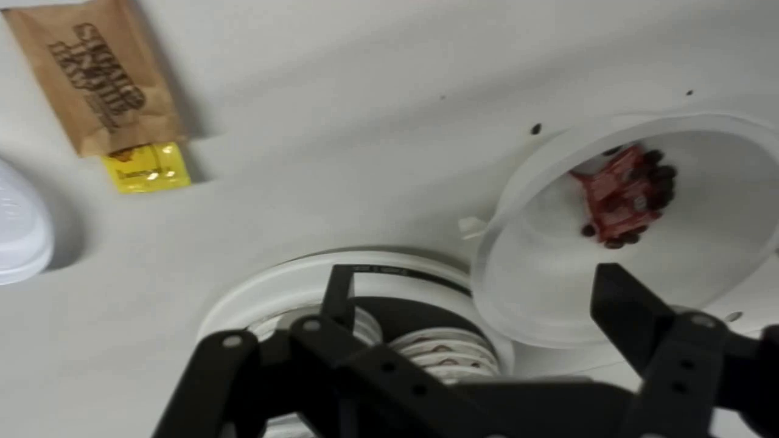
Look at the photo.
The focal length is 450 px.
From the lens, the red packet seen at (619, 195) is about 24 cm away.
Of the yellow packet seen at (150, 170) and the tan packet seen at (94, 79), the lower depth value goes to the tan packet.
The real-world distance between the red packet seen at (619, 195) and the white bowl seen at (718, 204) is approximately 6 cm.
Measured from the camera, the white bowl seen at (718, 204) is 25 cm away.
